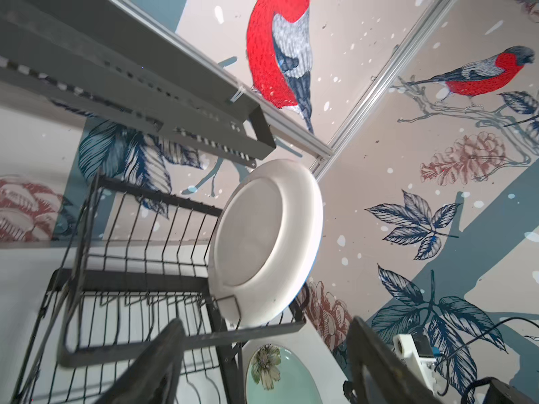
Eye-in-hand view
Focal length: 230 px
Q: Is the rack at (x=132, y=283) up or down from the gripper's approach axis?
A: Down.
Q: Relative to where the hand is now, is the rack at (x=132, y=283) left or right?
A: Left.
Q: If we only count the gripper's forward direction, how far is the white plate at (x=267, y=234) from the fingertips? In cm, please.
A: 15.0 centimeters.
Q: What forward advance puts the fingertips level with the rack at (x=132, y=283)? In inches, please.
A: 10.1 inches.
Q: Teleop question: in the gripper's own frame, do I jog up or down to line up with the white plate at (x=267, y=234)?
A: Down.
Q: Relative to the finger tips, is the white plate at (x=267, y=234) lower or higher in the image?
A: Higher.
